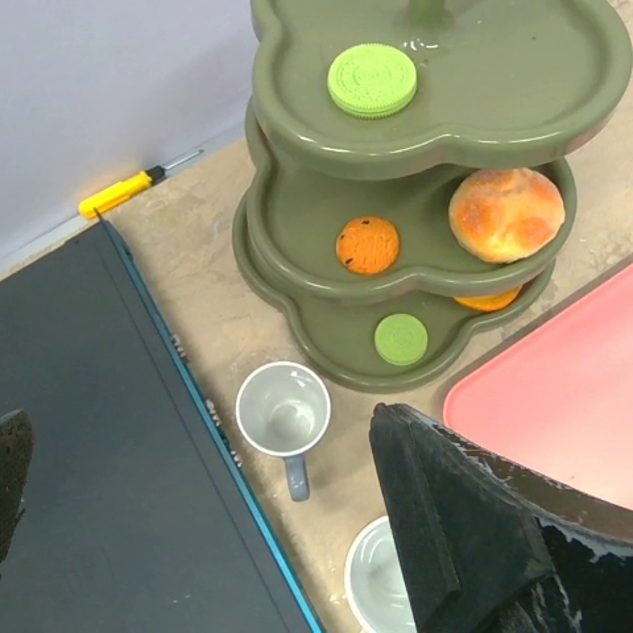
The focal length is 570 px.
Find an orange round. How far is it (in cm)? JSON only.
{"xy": [369, 236], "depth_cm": 37.7}
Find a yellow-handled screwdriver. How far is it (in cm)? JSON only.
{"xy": [128, 187], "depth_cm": 60.1}
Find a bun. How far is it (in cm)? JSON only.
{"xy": [505, 203], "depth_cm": 34.2}
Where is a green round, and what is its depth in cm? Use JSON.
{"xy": [373, 75], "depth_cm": 28.3}
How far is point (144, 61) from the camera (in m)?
0.504
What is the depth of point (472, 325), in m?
0.473
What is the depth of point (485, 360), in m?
0.479
